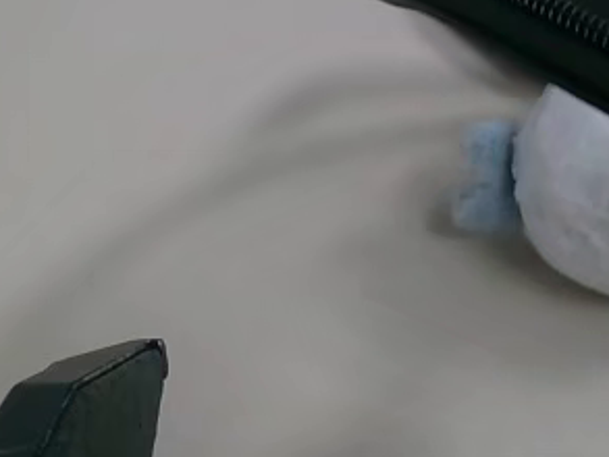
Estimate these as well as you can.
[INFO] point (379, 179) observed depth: 9.5 in
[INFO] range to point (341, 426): 7.3 in
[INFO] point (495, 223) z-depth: 7.8 in
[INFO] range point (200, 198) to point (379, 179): 2.1 in
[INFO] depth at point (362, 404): 7.5 in
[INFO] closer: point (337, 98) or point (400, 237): point (400, 237)
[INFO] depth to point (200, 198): 9.4 in
